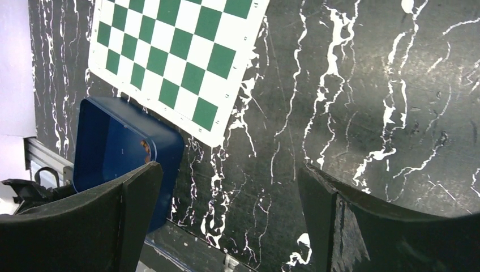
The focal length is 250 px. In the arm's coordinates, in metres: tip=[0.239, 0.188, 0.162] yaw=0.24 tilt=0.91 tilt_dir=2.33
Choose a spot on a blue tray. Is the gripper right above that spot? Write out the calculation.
Blue tray: pixel (117, 136)
Going straight down, the gripper lands at: (303, 140)
Error right in the image ≈ -0.345 m
Error up in the image ≈ -0.012 m
Image right, in the arm's axes = (cos(yaw), sin(yaw)) = (cos(0.24), sin(0.24)) = (0.971, 0.238)
Image up, in the arm's axes = (-sin(yaw), cos(yaw)) = (-0.238, 0.971)
Move = error right × image right + error up × image up = -0.345 × (0.971, 0.238) + (-0.012) × (-0.238, 0.971) = (-0.332, -0.094) m
Goal = tip + move = (0.239, 0.188) + (-0.332, -0.094) = (-0.093, 0.094) m
Distance to move = √((-0.332)² + (-0.094)²) = 0.345 m
Lined up (within 0.02 m)? 0.345 ≥ 0.02, so no
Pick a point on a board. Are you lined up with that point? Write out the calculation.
Board: pixel (172, 45)
Going straight down, the gripper lands at: (303, 140)
Error right in the image ≈ -0.192 m
Error up in the image ≈ 0.127 m
Image right, in the arm's axes = (cos(yaw), sin(yaw)) = (cos(0.24), sin(0.24)) = (0.971, 0.238)
Image up, in the arm's axes = (-sin(yaw), cos(yaw)) = (-0.238, 0.971)
Move = error right × image right + error up × image up = -0.192 × (0.971, 0.238) + 0.127 × (-0.238, 0.971) = (-0.217, 0.078) m
Goal = tip + move = (0.239, 0.188) + (-0.217, 0.078) = (0.022, 0.266) m
Distance to move = √((-0.217)² + 0.078²) = 0.231 m
Lined up (within 0.02 m)? 0.231 ≥ 0.02, so no
